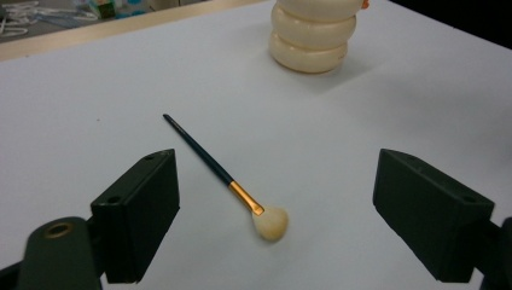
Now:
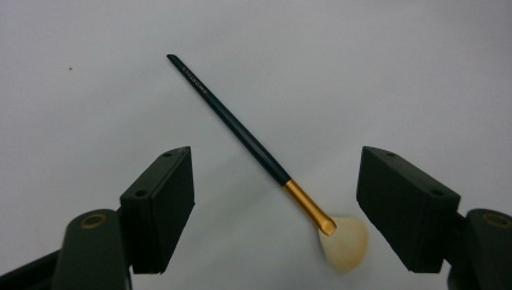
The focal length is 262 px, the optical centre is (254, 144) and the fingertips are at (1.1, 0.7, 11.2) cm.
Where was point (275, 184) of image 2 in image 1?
[225, 186]
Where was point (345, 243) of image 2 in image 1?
[270, 219]
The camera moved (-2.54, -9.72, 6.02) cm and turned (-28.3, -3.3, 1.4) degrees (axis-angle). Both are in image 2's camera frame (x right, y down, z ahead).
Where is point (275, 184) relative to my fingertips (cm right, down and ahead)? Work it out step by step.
Match in image 1: (225, 186)
Lens distortion: small
Corrected for the turn = (225, 186) rotated by (28.3, 3.3, -1.4) degrees = (239, 53)
Parallax in y = 53 − 184 = -131 px
Pixels from centre = 53 − 144 = -91 px
Depth = (focal length × move down − pixels from centre × move ahead) / parallax = (262 × (-9.72) − (-91) × 6.02) / (-131) = (-2546.64 − (-547.82)) / (-131) = -1998.82 / (-131) = 15.3 cm
Right of the camera = (x − centre x) × depth / focal length = (275 − 254) × 15.3 / 262 = 1.2 cm
Down from the camera = (y − centre y) × depth / focal length = (184 − 144) × 15.3 / 262 = 2.3 cm
From the fingertips = (right, down, depth) − fingertips = (1.2, 2.3, 15.3) − (1.1, 0.7, 11.2) = (0.1, 1.6, 4.1) cm
Would the fingertips close on that exact spot? no
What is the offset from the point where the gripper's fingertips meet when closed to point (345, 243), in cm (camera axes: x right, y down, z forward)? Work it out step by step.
Match in image 1: (270, 219)
Lens distortion: small
Corrected for the turn = (270, 219) rotated by (28.3, 3.3, -1.4) degrees = (285, 86)
Parallax in y = 86 − 243 = -157 px
Pixels from centre = 86 − 144 = -58 px
Depth = (focal length × move down − pixels from centre × move ahead) / parallax = (262 × (-9.72) − (-58) × 6.02) / (-157) = (-2546.64 − (-349.16)) / (-157) = -2197.48 / (-157) = 14.0 cm
Right of the camera = (x − centre x) × depth / focal length = (345 − 254) × 14.0 / 262 = 4.9 cm
Down from the camera = (y − centre y) × depth / focal length = (243 − 144) × 14.0 / 262 = 5.3 cm
From the fingertips = (right, down, depth) − fingertips = (4.9, 5.3, 14.0) − (1.1, 0.7, 11.2) = (3.8, 4.6, 2.8) cm
Would the fingertips close on that exact spot? no
